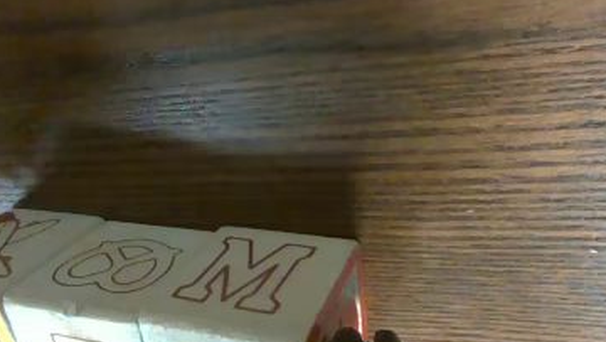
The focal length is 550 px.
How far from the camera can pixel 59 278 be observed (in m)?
0.108

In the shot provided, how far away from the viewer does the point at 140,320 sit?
0.094 metres

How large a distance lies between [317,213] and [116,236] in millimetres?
44

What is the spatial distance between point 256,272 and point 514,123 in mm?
52

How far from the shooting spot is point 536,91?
0.084m

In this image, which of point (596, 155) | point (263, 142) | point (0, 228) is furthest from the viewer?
point (0, 228)

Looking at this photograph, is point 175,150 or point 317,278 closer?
point 317,278

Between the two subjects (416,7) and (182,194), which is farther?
(182,194)

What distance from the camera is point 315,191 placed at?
0.352 ft

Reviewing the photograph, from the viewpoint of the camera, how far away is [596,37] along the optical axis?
0.255 feet

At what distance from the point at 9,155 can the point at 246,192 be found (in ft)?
0.202

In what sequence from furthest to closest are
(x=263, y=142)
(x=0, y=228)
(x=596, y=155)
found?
(x=0, y=228), (x=263, y=142), (x=596, y=155)

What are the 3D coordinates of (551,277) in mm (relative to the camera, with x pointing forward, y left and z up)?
(96, -45, -19)

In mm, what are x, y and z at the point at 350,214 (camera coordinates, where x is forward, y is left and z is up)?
(106, -10, -8)

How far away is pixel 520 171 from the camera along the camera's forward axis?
0.296ft

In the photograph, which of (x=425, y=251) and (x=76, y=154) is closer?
(x=425, y=251)

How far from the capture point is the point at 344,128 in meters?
0.100

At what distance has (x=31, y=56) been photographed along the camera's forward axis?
12.1 centimetres

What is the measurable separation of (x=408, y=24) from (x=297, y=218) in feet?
0.147

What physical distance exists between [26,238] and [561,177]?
110mm

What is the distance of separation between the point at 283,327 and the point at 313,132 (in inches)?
1.40

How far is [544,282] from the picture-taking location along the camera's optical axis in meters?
0.097

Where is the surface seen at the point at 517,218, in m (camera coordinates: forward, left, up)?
(0.094, -0.038, -0.008)
